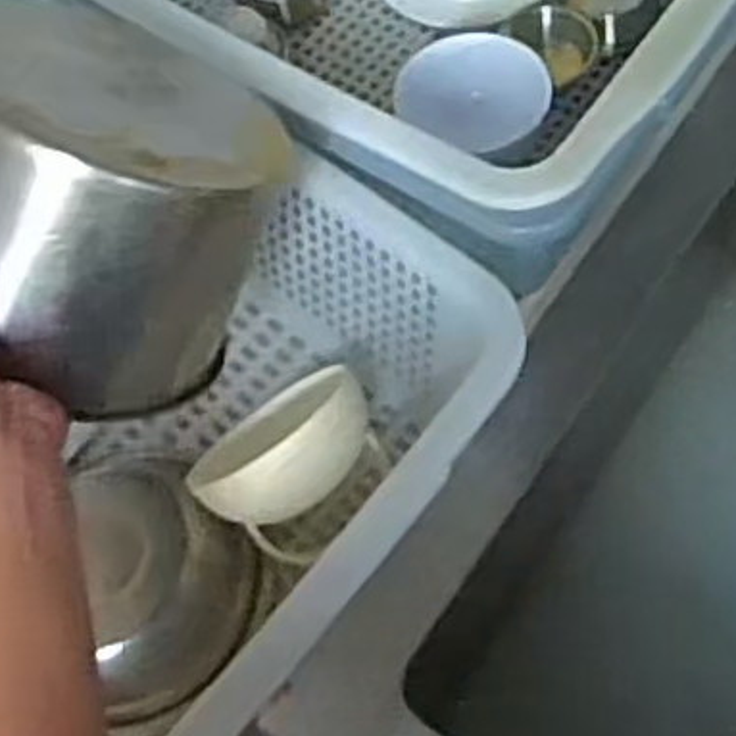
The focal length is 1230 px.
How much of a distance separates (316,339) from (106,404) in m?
0.219

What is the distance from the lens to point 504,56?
758 mm

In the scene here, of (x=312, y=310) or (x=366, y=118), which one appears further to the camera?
(x=312, y=310)

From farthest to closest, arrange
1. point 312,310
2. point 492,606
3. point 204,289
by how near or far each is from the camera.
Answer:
1. point 492,606
2. point 312,310
3. point 204,289

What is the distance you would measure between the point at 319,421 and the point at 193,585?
4.54 inches

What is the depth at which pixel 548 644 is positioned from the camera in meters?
0.910

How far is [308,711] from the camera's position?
72.2 cm

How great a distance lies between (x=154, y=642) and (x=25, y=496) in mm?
224

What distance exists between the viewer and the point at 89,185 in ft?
1.760

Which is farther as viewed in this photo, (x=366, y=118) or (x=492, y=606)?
(x=492, y=606)

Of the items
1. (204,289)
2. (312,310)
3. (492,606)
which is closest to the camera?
(204,289)

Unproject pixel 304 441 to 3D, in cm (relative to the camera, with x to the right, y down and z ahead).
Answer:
(-3.3, 3.9, 68.2)

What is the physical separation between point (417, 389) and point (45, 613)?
327 millimetres

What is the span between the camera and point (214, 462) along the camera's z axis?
710 millimetres

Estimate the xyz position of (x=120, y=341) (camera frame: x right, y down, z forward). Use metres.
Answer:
(-0.115, -0.014, 0.586)

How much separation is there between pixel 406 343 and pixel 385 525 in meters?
0.161

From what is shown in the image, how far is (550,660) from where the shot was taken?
0.908 m

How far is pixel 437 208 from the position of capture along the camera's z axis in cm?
65.4

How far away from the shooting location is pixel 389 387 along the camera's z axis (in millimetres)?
775

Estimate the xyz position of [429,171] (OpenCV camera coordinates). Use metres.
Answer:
(0.033, -0.104, 0.644)

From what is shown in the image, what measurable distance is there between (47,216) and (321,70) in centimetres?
35.5

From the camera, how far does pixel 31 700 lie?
45.7cm

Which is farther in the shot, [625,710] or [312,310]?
[625,710]
